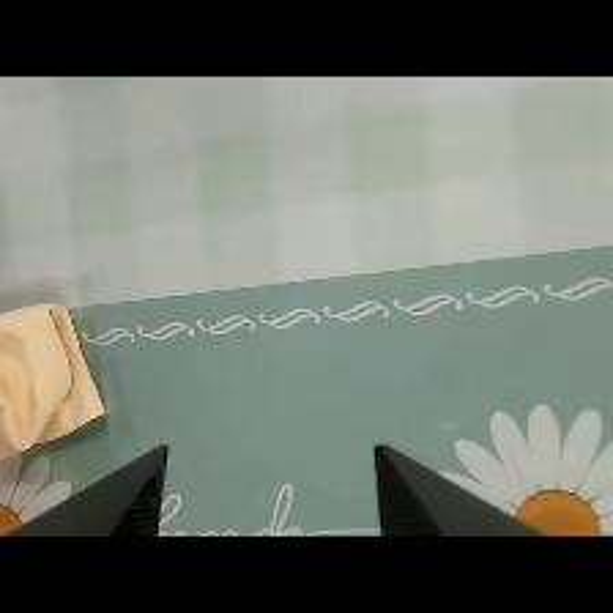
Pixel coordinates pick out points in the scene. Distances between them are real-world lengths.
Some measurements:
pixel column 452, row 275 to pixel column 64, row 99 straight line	234 millimeters
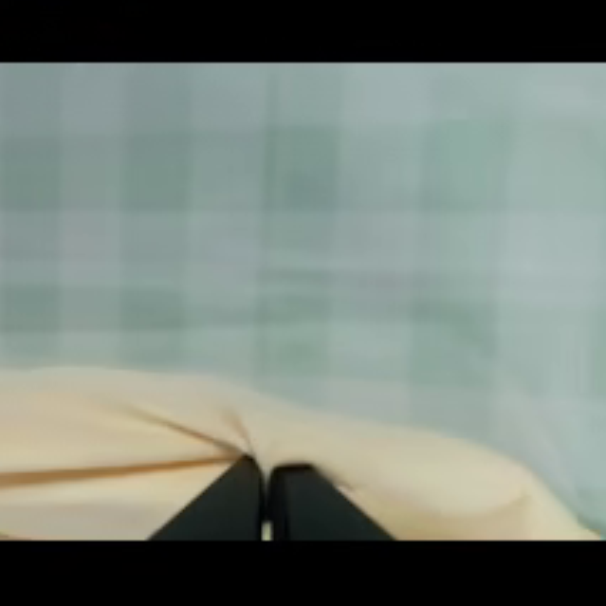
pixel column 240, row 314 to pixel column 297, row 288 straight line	33 millimeters
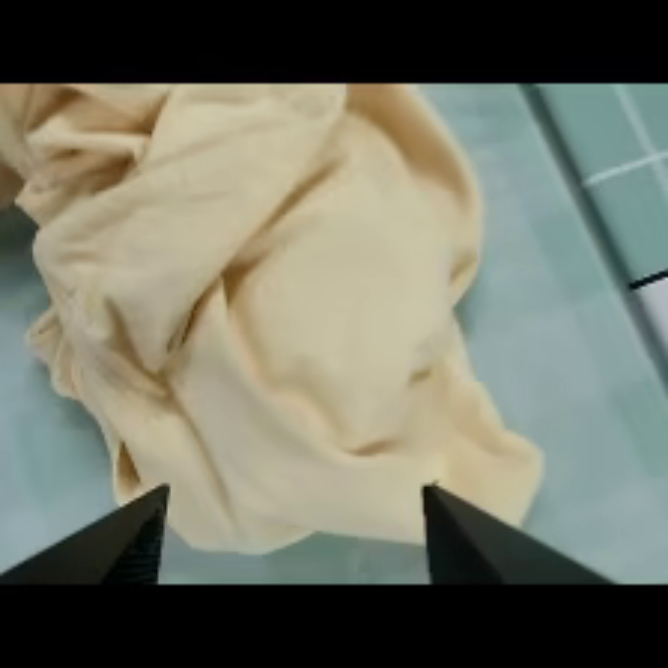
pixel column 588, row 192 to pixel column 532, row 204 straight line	25 millimeters
